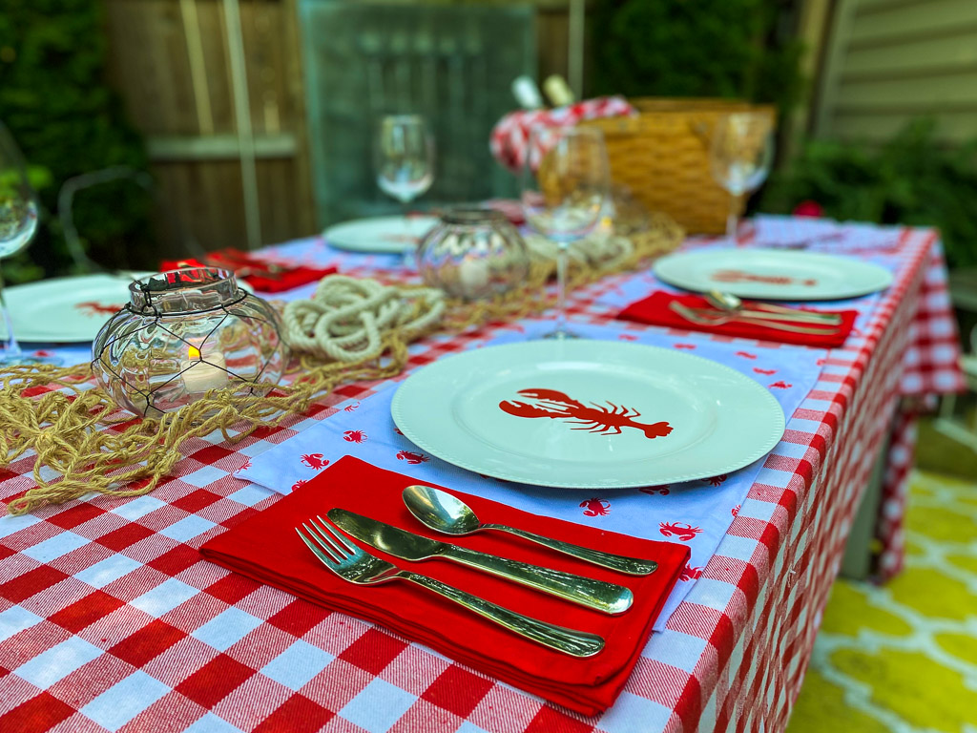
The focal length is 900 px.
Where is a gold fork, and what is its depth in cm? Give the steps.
Position in the image: (385, 572)
Opposite edges: (295, 531), (597, 651)
Size in pixels = √((597 − 295)² + (651 − 531)²) = 325 px
True size ≈ 17.3 cm
Depth = focal length × true size ÷ size in pixels = 900 × 17.3 ÷ 325 = 47.9 cm
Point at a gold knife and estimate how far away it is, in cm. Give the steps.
Position in the image: (485, 562)
Opposite edges: (329, 518), (628, 603)
Size in pixels = √((628 − 329)² + (603 − 518)²) = 311 px
True size ≈ 16.7 cm
Depth = focal length × true size ÷ size in pixels = 900 × 16.7 ÷ 311 = 48.3 cm
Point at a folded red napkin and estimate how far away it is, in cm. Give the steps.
Position in the image: (450, 619)
Opposite edges: (208, 541), (650, 632)
Size in pixels = √((650 − 208)² + (632 − 541)²) = 451 px
True size ≈ 23.6 cm
Depth = focal length × true size ÷ size in pixels = 900 × 23.6 ÷ 451 = 47.1 cm
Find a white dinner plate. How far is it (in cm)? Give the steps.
Position in the image: (587, 415)
Opposite edges: (391, 407), (783, 421)
Size in pixels = √((783 − 391)² + (421 − 407)²) = 392 px
True size ≈ 28.7 cm
Depth = focal length × true size ÷ size in pixels = 900 × 28.7 ÷ 392 = 65.9 cm
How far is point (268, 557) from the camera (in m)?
0.500
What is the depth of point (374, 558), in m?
0.496
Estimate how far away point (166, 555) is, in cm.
52.1
